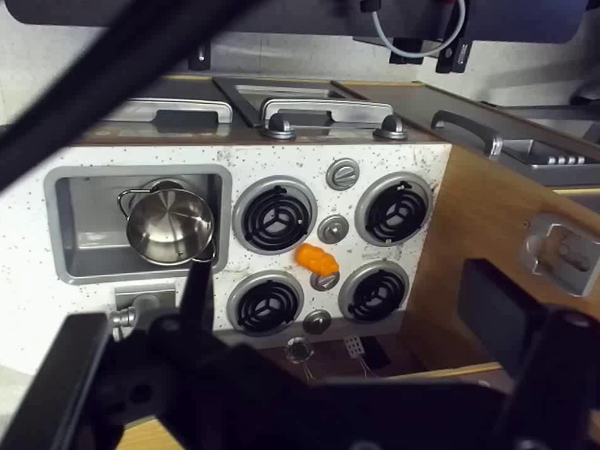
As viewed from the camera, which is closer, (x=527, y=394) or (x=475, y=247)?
(x=527, y=394)

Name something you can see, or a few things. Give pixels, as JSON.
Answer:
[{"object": "blurred dark bar", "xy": [99, 94]}]

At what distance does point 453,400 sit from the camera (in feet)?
0.31

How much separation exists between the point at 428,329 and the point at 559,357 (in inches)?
29.28

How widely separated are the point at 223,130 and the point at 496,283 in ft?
2.04

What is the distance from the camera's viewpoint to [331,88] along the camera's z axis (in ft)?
3.50

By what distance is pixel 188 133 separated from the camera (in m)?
0.69

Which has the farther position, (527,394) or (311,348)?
(311,348)

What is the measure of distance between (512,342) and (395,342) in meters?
0.77

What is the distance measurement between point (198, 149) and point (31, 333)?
384 millimetres

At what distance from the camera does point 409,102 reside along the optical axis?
104.2 centimetres

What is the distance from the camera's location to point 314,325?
0.82m

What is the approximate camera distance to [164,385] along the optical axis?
0.11 m

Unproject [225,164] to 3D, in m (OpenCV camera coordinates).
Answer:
(-0.106, -0.086, 0.643)

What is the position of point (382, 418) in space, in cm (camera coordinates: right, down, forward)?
(1.4, 3.4, 8.1)

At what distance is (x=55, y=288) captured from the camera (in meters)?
0.65

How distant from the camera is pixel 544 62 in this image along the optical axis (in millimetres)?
1492

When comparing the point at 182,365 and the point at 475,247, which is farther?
the point at 475,247
